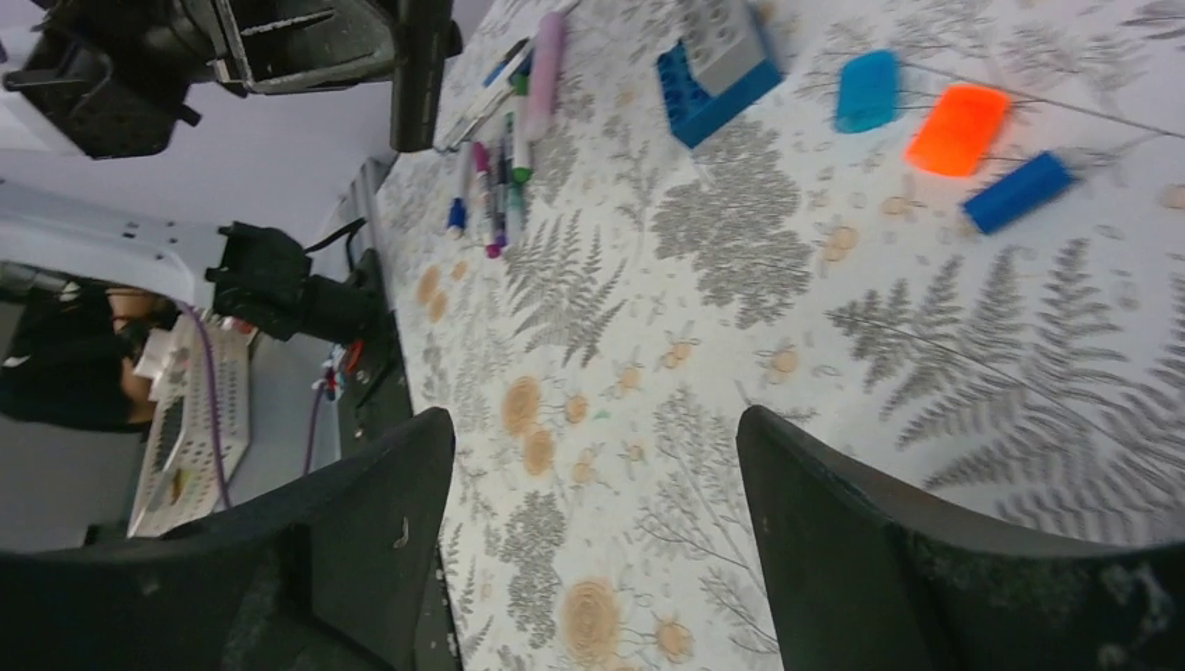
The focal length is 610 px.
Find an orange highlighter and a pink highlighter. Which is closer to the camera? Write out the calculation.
Orange highlighter: at (948, 147), depth ≈ 23.4 cm
Pink highlighter: at (549, 41), depth ≈ 50.1 cm
Comparison: 23.4 < 50.1
Answer: orange highlighter
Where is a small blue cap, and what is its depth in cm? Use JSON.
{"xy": [1038, 181], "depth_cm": 20.4}
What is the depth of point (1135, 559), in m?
0.042
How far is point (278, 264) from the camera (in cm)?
55.0
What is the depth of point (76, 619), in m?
0.047
